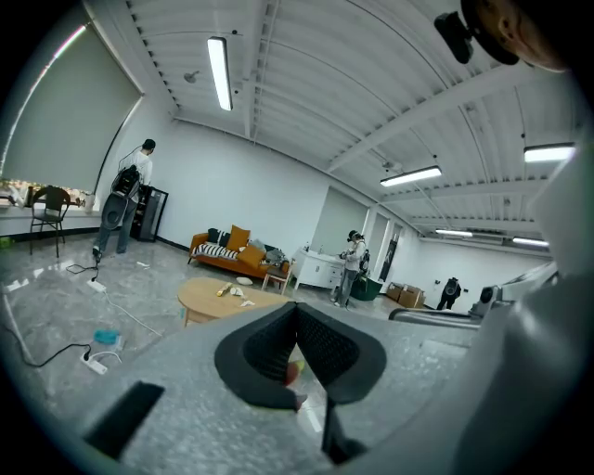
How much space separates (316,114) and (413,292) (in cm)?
511.7

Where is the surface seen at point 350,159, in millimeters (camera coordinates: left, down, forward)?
(-1011, -1351, 2328)

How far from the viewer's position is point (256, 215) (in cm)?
287.9

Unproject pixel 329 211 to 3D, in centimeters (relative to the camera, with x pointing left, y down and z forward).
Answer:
(-86.7, -50.7, 347.2)

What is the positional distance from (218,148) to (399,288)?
635.0cm

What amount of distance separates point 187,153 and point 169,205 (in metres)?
1.161

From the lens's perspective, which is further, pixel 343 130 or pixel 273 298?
pixel 343 130

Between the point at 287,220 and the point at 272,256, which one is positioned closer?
the point at 272,256

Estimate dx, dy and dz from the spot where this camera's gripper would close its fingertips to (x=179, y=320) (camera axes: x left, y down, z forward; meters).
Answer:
(1.055, 0.749, 0.809)

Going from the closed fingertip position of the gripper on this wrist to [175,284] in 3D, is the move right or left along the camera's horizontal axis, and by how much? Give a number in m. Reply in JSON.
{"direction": "left", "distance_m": 1.508}

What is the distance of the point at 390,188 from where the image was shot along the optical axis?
122.47 inches

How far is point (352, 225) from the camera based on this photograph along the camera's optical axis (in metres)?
3.745

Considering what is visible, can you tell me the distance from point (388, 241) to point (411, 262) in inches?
68.01

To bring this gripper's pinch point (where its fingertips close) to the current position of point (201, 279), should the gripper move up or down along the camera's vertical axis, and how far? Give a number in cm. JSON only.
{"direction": "down", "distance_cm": 35.2}

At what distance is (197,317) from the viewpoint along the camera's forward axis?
0.671 m

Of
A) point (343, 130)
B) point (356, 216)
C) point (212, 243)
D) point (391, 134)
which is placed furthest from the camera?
point (356, 216)

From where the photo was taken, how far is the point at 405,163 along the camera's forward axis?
2.027 m

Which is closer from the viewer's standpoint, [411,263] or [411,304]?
[411,304]

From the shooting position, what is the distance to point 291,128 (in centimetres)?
226.2

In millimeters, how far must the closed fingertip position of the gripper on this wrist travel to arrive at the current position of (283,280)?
1977

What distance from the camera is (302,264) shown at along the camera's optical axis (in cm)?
281.7

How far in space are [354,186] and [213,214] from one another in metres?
3.361

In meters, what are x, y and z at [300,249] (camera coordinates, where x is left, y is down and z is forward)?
(-0.102, 0.387, 3.129)

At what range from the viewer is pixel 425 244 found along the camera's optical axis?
4.265 meters

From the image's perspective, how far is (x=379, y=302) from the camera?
3255mm

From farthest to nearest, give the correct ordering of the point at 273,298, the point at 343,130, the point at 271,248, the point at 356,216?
the point at 356,216, the point at 271,248, the point at 343,130, the point at 273,298

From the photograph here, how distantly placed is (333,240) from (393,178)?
2015 mm
